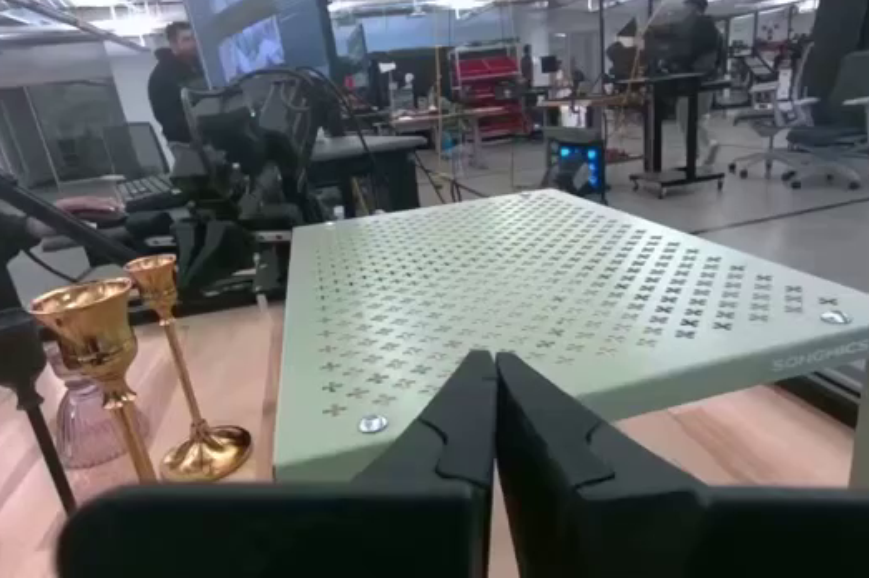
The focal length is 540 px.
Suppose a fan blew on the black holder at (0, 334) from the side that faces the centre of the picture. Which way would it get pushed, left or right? left
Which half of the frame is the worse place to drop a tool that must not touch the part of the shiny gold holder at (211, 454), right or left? left
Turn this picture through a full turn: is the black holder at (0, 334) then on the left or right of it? left
